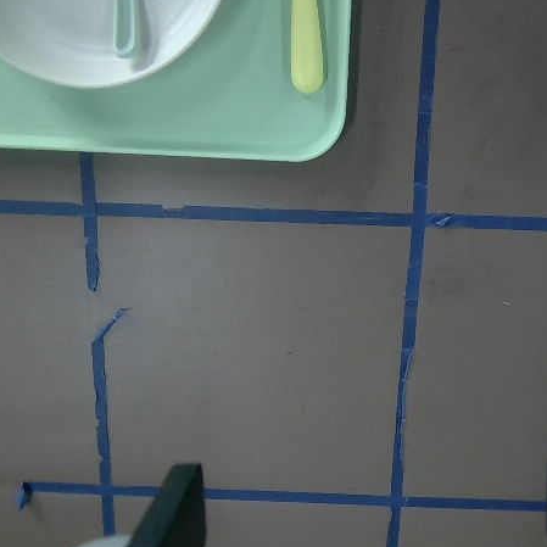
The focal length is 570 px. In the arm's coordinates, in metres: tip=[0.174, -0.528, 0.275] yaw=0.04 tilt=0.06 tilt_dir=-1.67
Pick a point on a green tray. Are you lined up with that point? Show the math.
Green tray: pixel (225, 102)
Going straight down, the gripper lands at: (351, 285)
Error right in the picture ≈ -0.086 m
Error up in the picture ≈ 0.137 m
Picture right, in the arm's axes = (cos(yaw), sin(yaw)) = (cos(0.04), sin(0.04)) = (0.999, 0.040)
Picture up, in the arm's axes = (-sin(yaw), cos(yaw)) = (-0.040, 0.999)
Move = error right * picture right + error up * picture up = -0.086 * (0.999, 0.040) + 0.137 * (-0.040, 0.999) = (-0.091, 0.133) m
Goal = tip + move = (0.174, -0.528) + (-0.091, 0.133) = (0.083, -0.395) m
Distance to move = sqrt((-0.091)^2 + 0.133^2) = 0.161 m
Lined up (within 0.02 m)? 0.161 >= 0.02, so no
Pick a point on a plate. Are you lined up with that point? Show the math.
Plate: pixel (48, 23)
Going straight down, the gripper lands at: (351, 285)
Error right in the picture ≈ -0.203 m
Error up in the picture ≈ 0.190 m
Picture right, in the arm's axes = (cos(yaw), sin(yaw)) = (cos(0.04), sin(0.04)) = (0.999, 0.040)
Picture up, in the arm's axes = (-sin(yaw), cos(yaw)) = (-0.040, 0.999)
Move = error right * picture right + error up * picture up = -0.203 * (0.999, 0.040) + 0.190 * (-0.040, 0.999) = (-0.210, 0.182) m
Goal = tip + move = (0.174, -0.528) + (-0.210, 0.182) = (-0.036, -0.346) m
Distance to move = sqrt((-0.210)^2 + 0.182^2) = 0.278 m
Lined up (within 0.02 m)? 0.278 >= 0.02, so no
